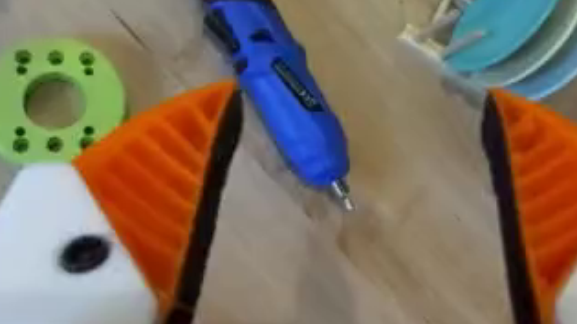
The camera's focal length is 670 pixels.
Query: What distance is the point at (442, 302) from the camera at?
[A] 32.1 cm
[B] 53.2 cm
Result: [B] 53.2 cm
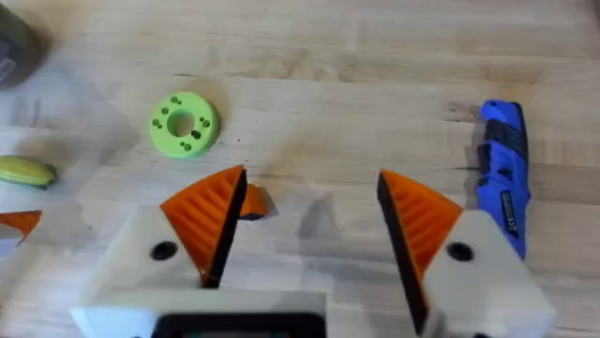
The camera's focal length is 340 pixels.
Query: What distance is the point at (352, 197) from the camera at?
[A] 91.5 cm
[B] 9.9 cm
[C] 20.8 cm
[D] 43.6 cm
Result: [D] 43.6 cm
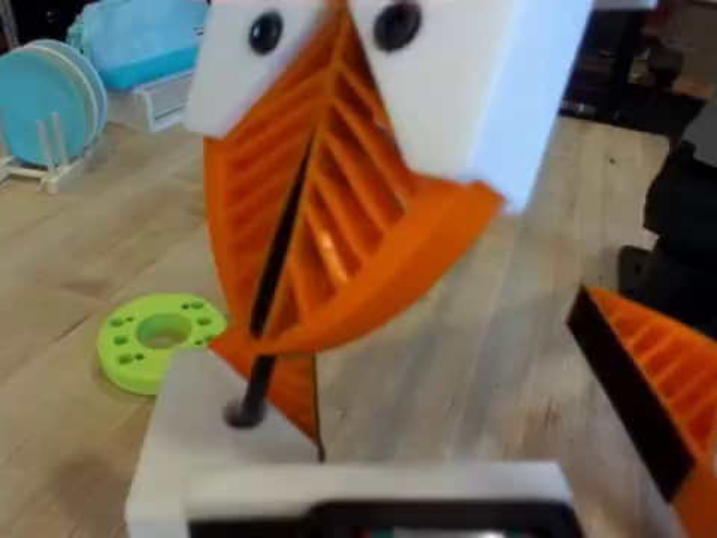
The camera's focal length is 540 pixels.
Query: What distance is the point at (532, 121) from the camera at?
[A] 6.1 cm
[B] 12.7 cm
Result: [B] 12.7 cm
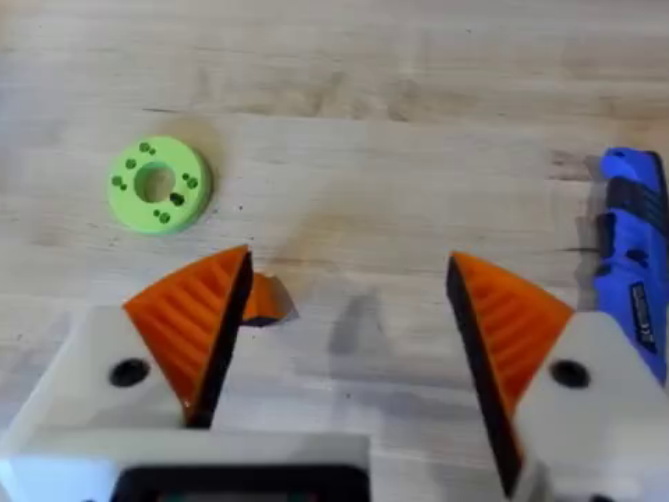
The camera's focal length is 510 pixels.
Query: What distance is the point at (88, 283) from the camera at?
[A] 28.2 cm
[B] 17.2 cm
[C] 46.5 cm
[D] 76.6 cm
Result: [C] 46.5 cm
